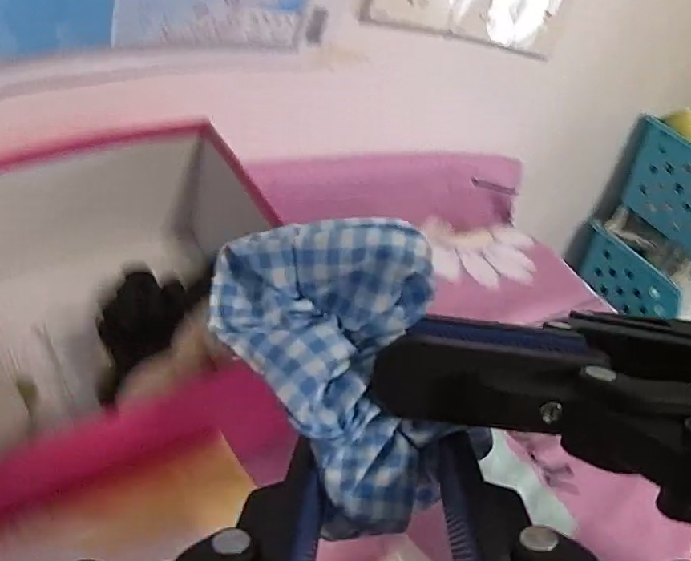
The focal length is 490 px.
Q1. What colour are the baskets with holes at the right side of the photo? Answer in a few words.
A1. Teal blue

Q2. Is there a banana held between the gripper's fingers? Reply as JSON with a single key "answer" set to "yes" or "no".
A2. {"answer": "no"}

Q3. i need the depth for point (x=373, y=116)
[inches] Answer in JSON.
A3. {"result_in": 16.2}

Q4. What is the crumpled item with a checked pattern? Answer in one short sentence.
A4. It is a piece of checked cloth.

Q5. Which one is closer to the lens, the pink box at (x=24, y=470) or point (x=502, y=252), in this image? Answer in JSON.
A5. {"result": "pink box at (x=24, y=470)"}

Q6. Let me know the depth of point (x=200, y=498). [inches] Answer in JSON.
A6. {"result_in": 6.9}

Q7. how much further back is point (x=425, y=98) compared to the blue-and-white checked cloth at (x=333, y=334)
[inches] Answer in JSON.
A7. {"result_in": 12.8}

